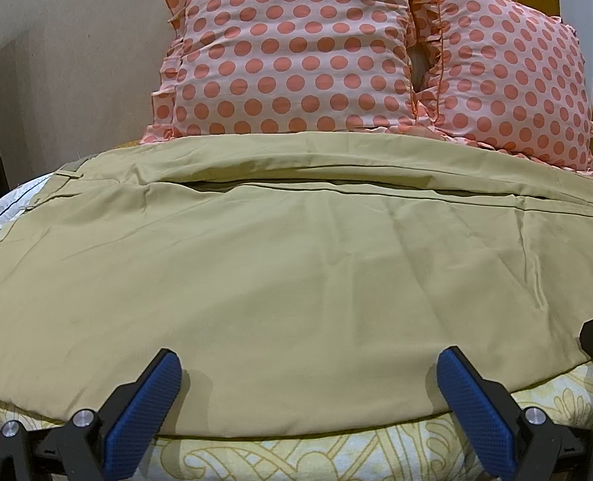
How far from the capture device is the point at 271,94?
44.5cm

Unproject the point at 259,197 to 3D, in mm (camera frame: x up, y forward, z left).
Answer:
(34, 239, 29)

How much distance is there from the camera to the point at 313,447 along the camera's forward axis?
0.085 meters

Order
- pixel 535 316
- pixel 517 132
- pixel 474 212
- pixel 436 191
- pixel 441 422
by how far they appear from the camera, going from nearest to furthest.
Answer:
pixel 441 422 → pixel 535 316 → pixel 474 212 → pixel 436 191 → pixel 517 132

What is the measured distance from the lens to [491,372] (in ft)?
0.322

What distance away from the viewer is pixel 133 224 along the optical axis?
0.208 m

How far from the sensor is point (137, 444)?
66 millimetres

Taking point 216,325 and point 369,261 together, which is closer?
point 216,325

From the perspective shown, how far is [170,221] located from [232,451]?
0.543ft

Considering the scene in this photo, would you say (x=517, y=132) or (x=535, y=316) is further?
(x=517, y=132)

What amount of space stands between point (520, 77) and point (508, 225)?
1.334ft

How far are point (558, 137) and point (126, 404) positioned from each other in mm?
682

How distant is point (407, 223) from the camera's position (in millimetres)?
199

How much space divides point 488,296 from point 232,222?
6.43 inches

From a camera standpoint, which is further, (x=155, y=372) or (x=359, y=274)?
(x=359, y=274)

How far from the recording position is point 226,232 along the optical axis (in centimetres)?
19.3

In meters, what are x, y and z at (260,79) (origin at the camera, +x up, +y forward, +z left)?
(0.256, 0.438, 0.058)

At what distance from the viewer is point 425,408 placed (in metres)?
0.091

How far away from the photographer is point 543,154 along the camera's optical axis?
0.426 meters

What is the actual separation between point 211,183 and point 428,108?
1.456 ft

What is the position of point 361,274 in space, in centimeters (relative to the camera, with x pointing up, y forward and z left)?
(-1.7, 15.4, -3.3)

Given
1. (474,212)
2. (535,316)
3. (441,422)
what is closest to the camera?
(441,422)

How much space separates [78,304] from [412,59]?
653 millimetres
